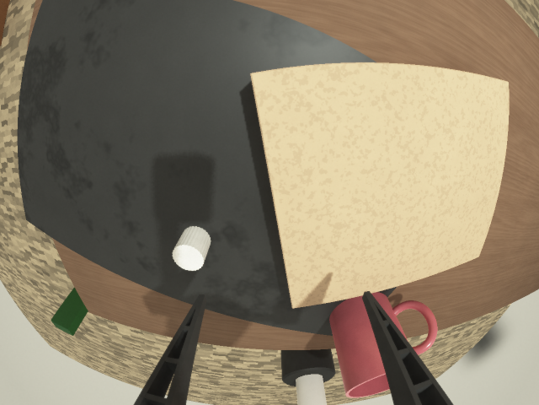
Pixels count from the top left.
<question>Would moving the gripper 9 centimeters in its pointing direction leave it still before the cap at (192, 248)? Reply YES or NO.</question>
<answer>NO</answer>
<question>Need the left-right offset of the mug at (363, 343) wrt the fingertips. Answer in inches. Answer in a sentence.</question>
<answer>The lateral shift required before the jaws line up with the mug at (363, 343) is 3.1 inches to the right.</answer>
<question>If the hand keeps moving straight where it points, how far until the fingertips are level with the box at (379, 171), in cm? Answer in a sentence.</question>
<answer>In the pointing direction, the distance still to close between the jaws and the box at (379, 171) is 4.2 centimeters.</answer>
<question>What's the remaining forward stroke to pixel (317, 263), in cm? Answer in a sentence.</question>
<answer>In the gripper's forward direction, the gap from the tips to pixel (317, 263) measures 4.3 centimeters.</answer>
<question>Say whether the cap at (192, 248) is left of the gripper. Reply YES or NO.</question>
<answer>YES</answer>
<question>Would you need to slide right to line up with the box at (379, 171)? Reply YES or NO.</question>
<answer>YES</answer>
